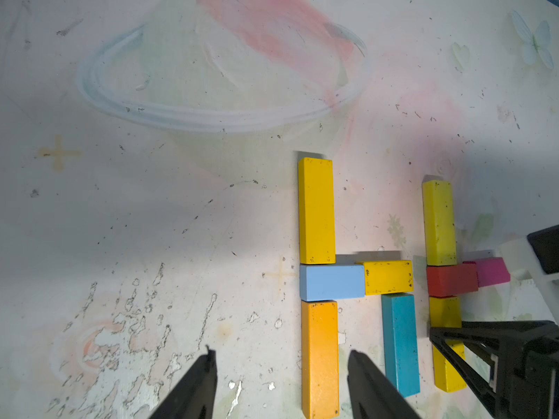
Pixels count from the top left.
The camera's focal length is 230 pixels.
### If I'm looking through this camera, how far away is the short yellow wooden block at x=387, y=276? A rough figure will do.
9 inches

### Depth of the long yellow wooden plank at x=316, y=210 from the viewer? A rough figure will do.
8 inches

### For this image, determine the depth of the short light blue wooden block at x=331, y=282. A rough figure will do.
8 inches

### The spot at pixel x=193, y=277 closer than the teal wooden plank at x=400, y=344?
yes

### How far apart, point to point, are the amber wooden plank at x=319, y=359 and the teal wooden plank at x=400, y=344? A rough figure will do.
3 inches

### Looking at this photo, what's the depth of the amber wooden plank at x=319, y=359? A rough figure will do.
8 inches

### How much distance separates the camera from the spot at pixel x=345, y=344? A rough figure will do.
9 inches

